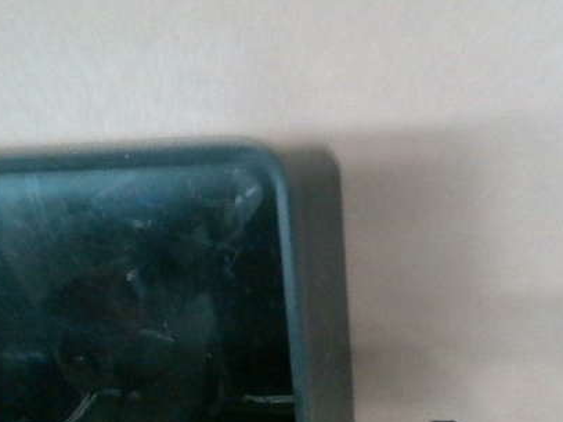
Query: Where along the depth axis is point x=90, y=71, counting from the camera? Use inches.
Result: 10.0
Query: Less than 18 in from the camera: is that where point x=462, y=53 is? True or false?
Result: true
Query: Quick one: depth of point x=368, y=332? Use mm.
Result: 238
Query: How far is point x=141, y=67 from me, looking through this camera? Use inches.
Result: 9.8
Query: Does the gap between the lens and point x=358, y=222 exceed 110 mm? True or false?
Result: true
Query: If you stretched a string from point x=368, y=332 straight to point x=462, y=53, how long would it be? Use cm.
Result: 12.5
